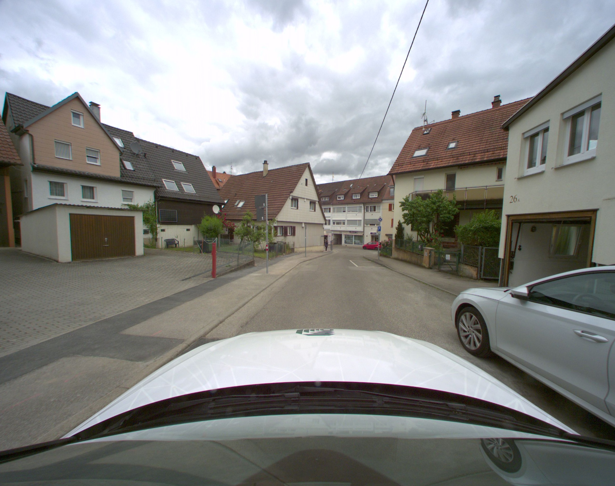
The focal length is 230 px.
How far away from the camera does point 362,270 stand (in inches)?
510

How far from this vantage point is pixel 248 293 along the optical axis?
6.60 metres

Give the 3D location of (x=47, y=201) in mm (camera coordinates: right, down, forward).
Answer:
(-16693, -2524, 14510)

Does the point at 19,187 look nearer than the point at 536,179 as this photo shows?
No

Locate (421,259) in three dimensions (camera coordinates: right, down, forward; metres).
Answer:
(6.97, 1.11, 14.70)

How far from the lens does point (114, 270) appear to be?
30.2 feet

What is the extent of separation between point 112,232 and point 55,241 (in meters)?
1.98

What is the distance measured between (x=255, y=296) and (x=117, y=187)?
1833 cm

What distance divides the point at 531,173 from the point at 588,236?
9.34 ft

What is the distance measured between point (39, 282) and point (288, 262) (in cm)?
1128

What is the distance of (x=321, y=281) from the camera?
8.82 metres

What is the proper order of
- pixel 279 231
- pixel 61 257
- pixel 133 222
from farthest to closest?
pixel 279 231 > pixel 133 222 > pixel 61 257

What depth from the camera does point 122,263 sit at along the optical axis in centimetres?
1068

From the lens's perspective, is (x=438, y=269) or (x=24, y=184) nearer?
(x=438, y=269)

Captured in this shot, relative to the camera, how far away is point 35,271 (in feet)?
28.0

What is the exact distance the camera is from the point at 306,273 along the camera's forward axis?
37.5 feet

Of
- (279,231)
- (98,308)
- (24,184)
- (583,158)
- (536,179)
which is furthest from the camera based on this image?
(279,231)

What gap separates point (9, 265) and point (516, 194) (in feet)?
63.7

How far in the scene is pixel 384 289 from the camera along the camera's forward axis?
769cm

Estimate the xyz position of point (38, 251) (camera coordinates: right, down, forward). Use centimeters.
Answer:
(-1330, 48, 1119)

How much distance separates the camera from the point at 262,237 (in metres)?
19.2

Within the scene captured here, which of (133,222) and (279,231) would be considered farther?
(279,231)

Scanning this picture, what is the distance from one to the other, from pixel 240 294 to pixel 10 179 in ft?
57.4
